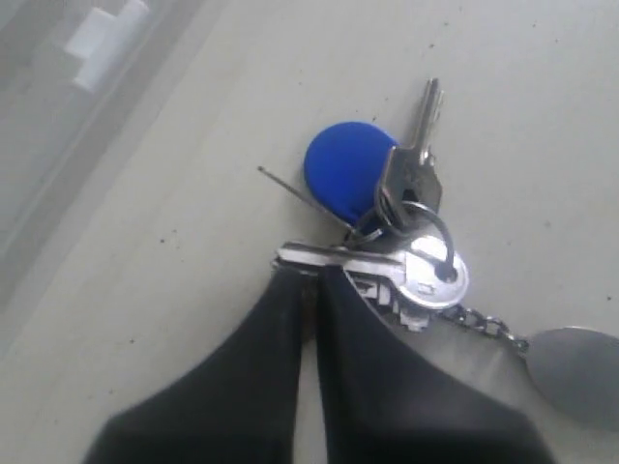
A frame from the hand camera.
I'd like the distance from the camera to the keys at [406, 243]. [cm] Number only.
12.9
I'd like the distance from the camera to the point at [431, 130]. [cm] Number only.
15.5
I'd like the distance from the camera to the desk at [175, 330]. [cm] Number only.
14.5
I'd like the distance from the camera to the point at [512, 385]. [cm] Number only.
13.0
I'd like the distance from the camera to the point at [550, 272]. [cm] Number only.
13.8
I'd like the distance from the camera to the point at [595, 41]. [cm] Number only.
16.3
